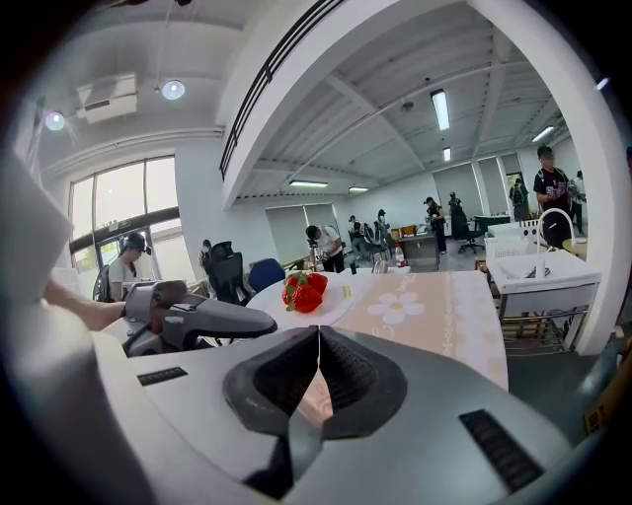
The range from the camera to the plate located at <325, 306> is 0.16m.
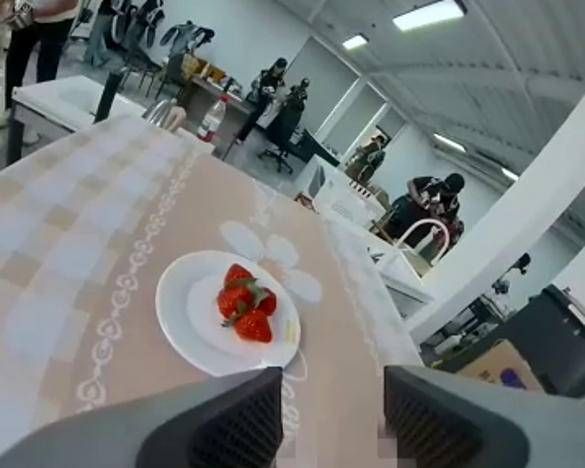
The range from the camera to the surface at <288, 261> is 0.39m.
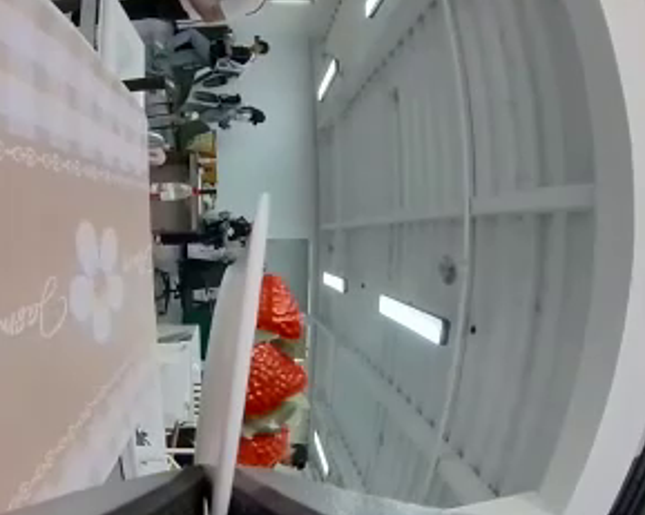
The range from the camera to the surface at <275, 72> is 4.86m.
